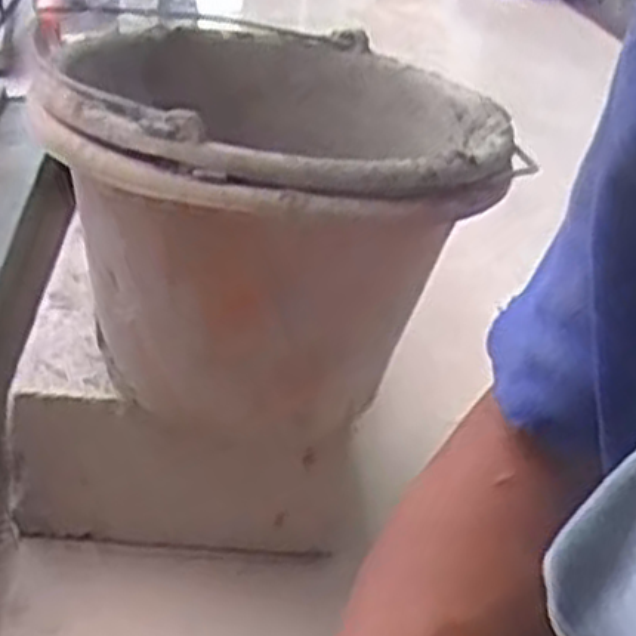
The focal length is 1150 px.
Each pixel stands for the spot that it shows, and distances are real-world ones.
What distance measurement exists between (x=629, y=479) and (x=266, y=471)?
48.6 centimetres

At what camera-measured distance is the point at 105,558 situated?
2.221 feet

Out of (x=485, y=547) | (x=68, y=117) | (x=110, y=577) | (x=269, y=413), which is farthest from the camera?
(x=110, y=577)

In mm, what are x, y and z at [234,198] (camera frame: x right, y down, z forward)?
(-37, -52, 510)

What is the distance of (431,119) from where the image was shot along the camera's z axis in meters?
0.681

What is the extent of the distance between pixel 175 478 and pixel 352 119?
0.794ft

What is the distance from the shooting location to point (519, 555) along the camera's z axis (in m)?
0.367

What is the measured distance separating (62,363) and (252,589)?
17.2cm

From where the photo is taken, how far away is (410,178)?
0.530 m

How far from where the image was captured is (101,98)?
53.7 centimetres

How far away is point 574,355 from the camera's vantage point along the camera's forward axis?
35.3cm

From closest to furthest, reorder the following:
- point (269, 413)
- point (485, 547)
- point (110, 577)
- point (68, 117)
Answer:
point (485, 547), point (68, 117), point (269, 413), point (110, 577)

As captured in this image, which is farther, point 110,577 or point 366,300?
point 110,577

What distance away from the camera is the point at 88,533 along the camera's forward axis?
0.682 meters

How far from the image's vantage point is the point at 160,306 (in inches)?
22.45

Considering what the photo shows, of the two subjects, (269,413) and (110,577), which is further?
(110,577)

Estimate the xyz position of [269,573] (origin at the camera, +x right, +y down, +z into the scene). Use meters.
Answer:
(-0.029, 0.152, 0.681)

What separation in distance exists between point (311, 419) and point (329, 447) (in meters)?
0.055

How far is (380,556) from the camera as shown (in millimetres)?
380

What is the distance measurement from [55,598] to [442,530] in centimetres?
33.5

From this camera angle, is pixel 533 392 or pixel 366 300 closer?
pixel 533 392

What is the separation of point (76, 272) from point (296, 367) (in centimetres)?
25.7

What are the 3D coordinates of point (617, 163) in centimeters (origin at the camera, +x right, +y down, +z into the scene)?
(7.6, -3.9, 29.6)
